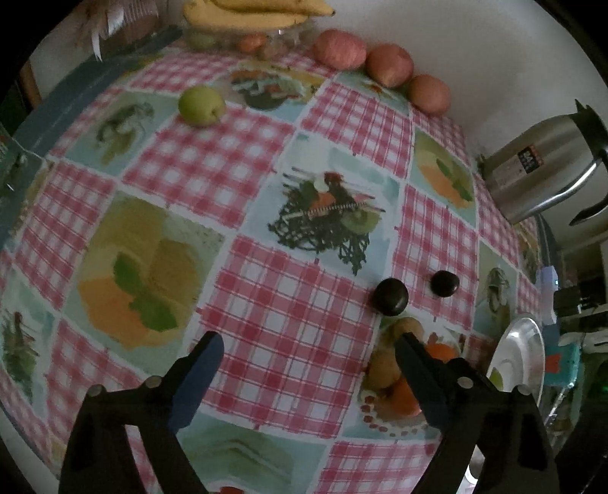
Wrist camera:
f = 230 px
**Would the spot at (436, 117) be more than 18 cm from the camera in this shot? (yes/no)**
Yes

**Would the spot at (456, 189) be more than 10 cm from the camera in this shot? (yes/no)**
Yes

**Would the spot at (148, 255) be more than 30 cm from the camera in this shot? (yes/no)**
No

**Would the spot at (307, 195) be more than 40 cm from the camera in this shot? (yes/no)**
No

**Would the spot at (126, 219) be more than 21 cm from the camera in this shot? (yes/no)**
No

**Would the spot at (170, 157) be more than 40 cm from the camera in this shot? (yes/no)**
No

